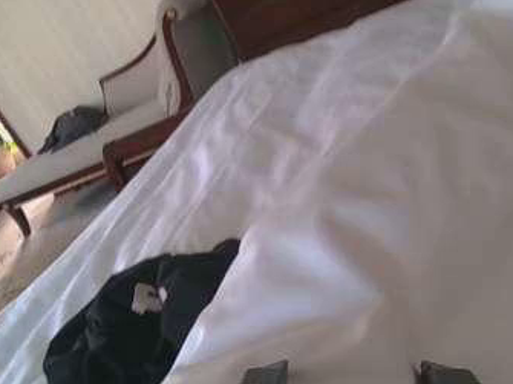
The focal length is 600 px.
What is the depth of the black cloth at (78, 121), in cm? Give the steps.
Physical size ≈ 44.4 cm
Edge pixels: (44, 139), (102, 110)
Size in pixels = √((102 - 44)² + (139 - 110)²) = 65 px
Depth = focal length × physical size / size in pixels = 600 × 44.4 / 65 = 409.8 cm
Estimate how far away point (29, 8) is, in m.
3.860
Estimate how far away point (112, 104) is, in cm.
401.5
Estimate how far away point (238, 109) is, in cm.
130.2
